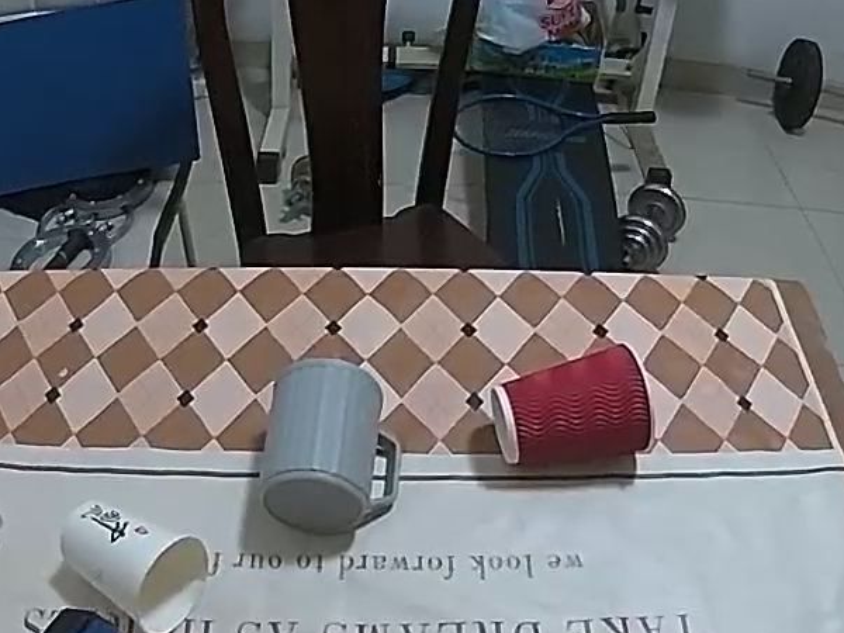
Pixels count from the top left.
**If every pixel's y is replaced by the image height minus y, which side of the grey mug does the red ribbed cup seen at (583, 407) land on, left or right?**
Right

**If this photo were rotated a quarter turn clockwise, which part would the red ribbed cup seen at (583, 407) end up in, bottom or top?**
Bottom

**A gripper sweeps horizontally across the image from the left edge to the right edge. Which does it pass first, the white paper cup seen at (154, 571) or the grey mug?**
The white paper cup

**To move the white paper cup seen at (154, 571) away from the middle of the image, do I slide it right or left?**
Left

